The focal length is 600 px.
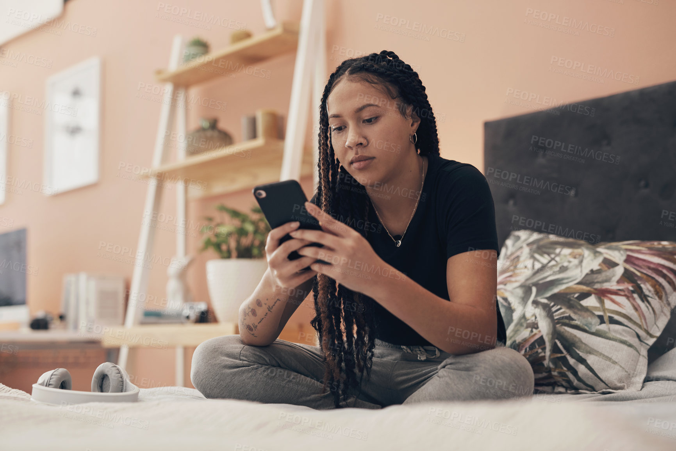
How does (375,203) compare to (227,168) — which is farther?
(227,168)

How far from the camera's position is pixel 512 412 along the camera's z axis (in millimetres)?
598

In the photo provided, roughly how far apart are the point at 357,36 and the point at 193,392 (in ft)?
4.80

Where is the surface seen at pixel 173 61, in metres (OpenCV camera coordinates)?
(-0.72, -0.72, 2.60)

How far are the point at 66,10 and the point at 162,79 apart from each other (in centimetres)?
137

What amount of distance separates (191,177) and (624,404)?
6.48ft

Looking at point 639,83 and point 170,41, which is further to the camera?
point 170,41

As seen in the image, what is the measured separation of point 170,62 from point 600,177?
6.83 ft

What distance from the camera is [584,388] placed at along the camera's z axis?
47.0 inches

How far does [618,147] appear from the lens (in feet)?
5.16

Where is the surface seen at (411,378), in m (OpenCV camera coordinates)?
(0.13, 0.28, 1.10)

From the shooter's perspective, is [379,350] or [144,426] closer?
[144,426]

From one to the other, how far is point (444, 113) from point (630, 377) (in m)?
1.06

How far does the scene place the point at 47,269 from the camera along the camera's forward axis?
3471 millimetres

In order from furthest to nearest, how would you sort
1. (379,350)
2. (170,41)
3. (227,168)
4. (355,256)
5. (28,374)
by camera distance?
(28,374) > (170,41) > (227,168) > (379,350) > (355,256)

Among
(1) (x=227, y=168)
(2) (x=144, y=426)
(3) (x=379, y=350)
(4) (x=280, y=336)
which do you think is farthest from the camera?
(1) (x=227, y=168)

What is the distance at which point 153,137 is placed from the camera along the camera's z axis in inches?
115

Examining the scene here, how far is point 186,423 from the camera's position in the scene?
2.09 ft

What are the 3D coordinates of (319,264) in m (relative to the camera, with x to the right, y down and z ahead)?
(-0.03, 0.06, 0.93)

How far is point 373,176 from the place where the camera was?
1137 mm

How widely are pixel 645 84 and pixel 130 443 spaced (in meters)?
1.56

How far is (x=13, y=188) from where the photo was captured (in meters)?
3.76

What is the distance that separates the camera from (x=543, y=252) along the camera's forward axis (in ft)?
4.72
